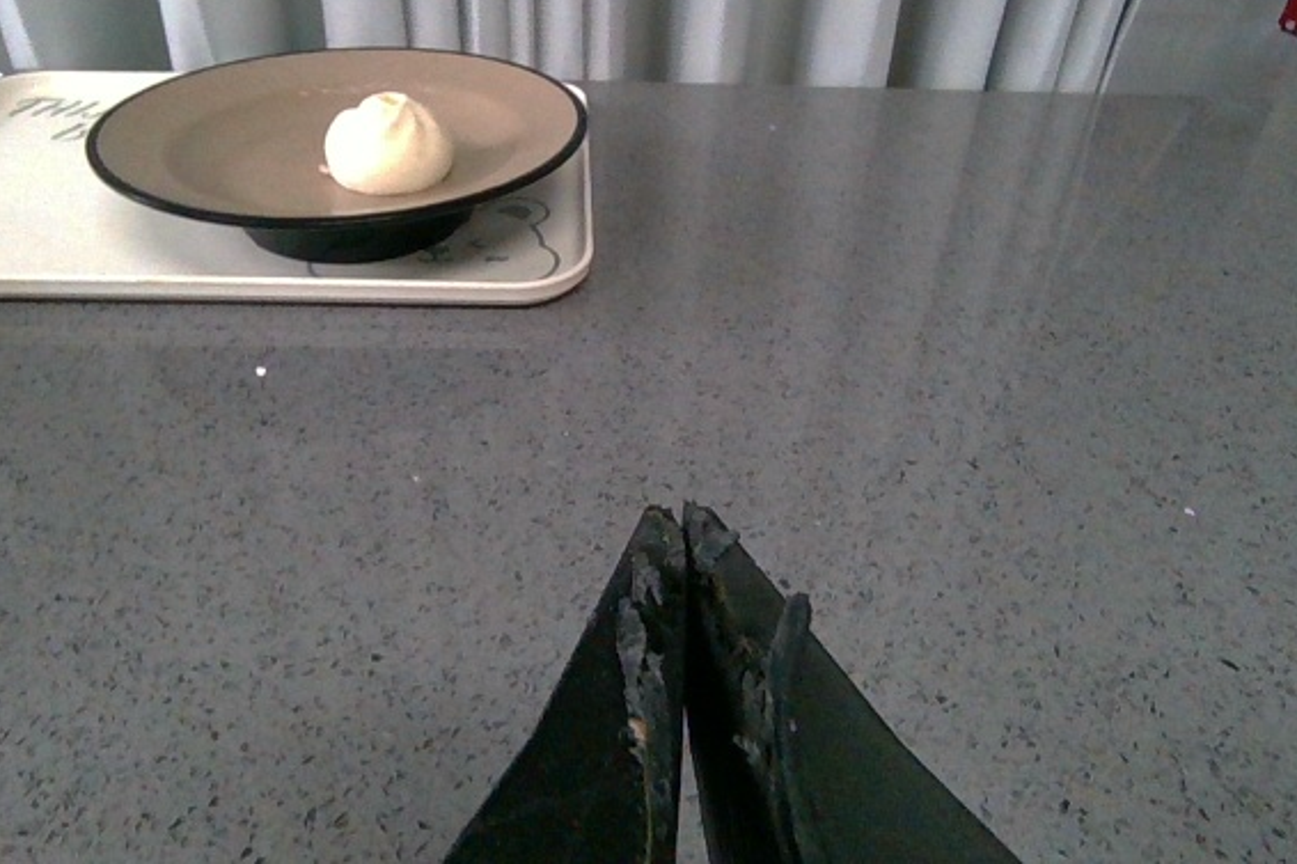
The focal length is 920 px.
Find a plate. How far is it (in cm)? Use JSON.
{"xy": [218, 143], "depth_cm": 45.4}
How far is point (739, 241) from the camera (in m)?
0.452
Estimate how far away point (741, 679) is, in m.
0.072
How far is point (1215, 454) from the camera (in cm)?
31.5
